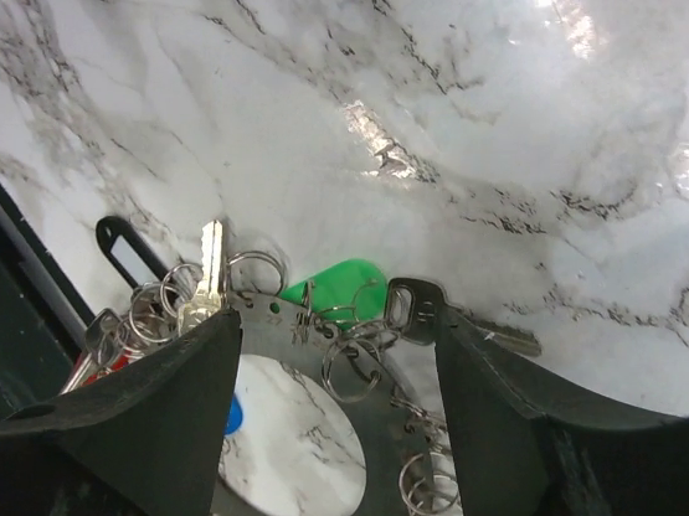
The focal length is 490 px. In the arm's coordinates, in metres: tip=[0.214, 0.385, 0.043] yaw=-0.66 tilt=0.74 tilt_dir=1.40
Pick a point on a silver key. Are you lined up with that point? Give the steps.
Silver key: at (209, 299)
Where the gripper would land if lowered straight down: (364, 296)
Offset right in the picture: about -0.064 m
Offset up in the picture: about -0.008 m
Picture right, in the arm's axes = (cos(yaw), sin(yaw)) = (cos(-0.66), sin(-0.66)) = (0.790, -0.613)
Picture up, in the arm's axes = (-sin(yaw), cos(yaw)) = (0.613, 0.790)
Move = offset right * picture right + offset up * picture up = -0.064 * (0.790, -0.613) + (-0.008) * (0.613, 0.790) = (-0.055, 0.033) m
New position = tip + move = (0.214, 0.385) + (-0.055, 0.033) = (0.159, 0.418) m
Length of the move = sqrt((-0.055)^2 + 0.033^2) = 0.064 m
Lined up (within 0.02 m)? 0.064 >= 0.02, so no
